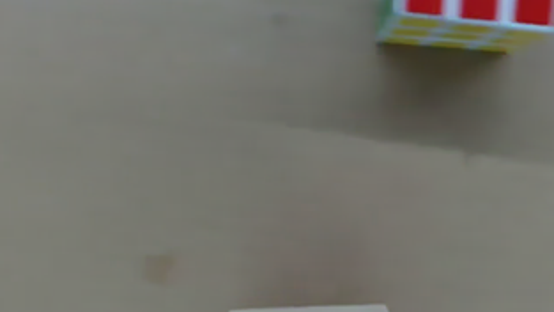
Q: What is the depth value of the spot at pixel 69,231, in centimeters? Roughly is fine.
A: 32 centimeters.
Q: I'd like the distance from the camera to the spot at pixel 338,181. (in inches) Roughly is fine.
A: 13 inches.
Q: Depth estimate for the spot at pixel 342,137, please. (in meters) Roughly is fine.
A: 0.32 meters.
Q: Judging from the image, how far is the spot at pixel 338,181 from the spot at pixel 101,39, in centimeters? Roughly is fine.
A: 11 centimeters.
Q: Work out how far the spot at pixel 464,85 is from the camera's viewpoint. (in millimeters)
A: 324 millimeters.
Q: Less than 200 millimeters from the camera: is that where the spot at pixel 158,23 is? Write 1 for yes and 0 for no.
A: 0
